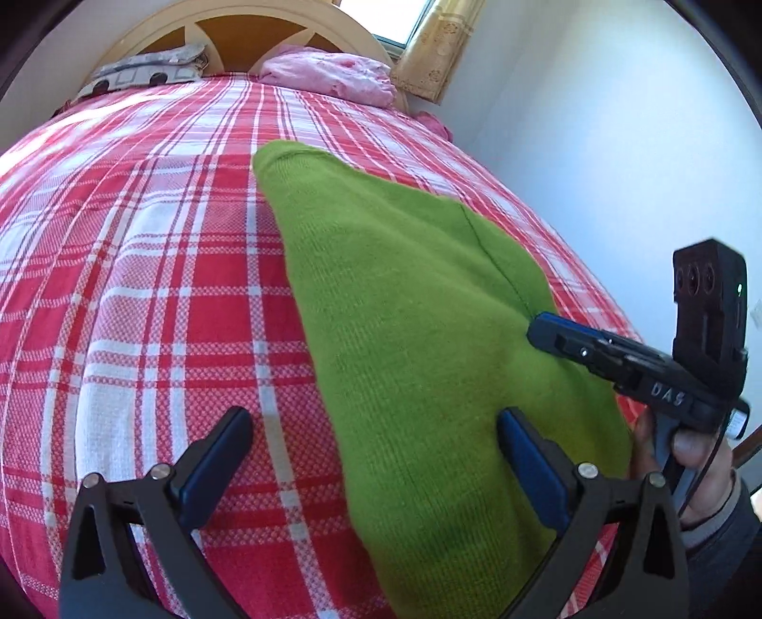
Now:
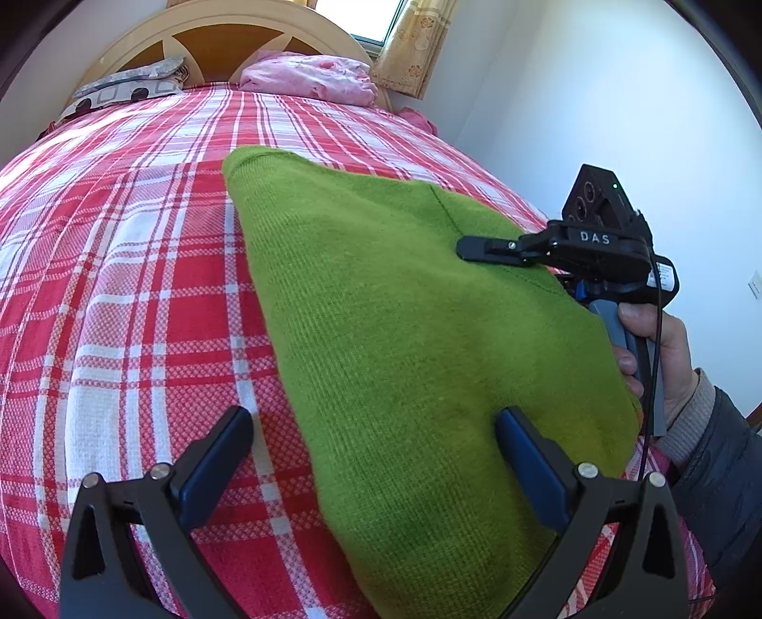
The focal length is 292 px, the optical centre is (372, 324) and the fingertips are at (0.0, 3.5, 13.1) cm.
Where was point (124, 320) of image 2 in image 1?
[141, 316]
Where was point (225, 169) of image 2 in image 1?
[257, 163]
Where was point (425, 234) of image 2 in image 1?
[454, 250]
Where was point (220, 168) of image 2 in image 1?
[244, 163]
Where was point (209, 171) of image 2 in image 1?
[231, 165]
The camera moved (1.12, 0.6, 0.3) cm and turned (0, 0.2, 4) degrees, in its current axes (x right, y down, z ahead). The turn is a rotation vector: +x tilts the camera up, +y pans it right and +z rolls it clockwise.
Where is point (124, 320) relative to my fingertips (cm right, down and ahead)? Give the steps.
Same point in image 1: (141, 316)
Lens distortion: too large to triangulate
Depth by eye ≈ 11.2 cm
Right of the camera ≈ -13.0 cm
Down from the camera ≈ -0.2 cm
From the fingertips = (right, down, depth) - fingertips = (-13.0, -0.2, 11.2) - (0.0, 3.5, 13.1) = (-13.0, -3.7, -1.9) cm
Between the fingers? no
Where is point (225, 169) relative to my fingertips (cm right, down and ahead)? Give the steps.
Same point in image 1: (257, 163)
Lens distortion: too large to triangulate
Depth by eye ≈ 17.1 cm
Right of the camera ≈ -10.6 cm
Down from the camera ≈ -11.3 cm
From the fingertips = (right, down, depth) - fingertips = (-10.6, -11.3, 17.1) - (0.0, 3.5, 13.1) = (-10.6, -14.8, 4.0) cm
Between the fingers? no
